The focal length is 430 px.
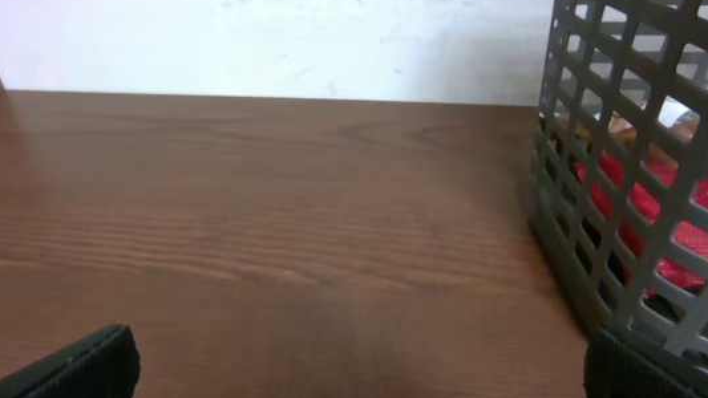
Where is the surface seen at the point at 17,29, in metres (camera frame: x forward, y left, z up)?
(0.583, 0.471, 0.237)

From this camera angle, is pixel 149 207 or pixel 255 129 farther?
pixel 255 129

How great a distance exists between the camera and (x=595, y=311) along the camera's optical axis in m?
0.277

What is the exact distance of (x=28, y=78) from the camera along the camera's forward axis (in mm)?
625

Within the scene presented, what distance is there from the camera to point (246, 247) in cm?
36.2

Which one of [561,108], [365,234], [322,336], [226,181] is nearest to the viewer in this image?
[322,336]

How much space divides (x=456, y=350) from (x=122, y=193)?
0.345 metres

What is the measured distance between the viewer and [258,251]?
359 millimetres

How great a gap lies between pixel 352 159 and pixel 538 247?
0.213 metres

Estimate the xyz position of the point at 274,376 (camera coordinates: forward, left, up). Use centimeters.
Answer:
(26.6, 5.0, -11.0)

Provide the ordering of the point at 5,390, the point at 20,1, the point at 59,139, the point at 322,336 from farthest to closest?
the point at 20,1, the point at 59,139, the point at 322,336, the point at 5,390

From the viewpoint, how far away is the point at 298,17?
56.1cm

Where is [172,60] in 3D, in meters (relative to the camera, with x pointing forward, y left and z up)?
(0.600, 0.258, 0.197)

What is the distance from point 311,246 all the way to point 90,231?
19.8cm

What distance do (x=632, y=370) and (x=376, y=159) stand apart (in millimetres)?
423

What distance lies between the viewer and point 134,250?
356 millimetres

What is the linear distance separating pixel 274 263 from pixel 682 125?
274 millimetres

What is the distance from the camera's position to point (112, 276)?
12.97 inches

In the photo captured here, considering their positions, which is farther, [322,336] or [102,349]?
[322,336]

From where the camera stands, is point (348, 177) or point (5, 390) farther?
point (348, 177)

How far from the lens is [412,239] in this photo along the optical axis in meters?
0.378

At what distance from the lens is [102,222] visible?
38.4 cm

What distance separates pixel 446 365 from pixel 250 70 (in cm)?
48.4
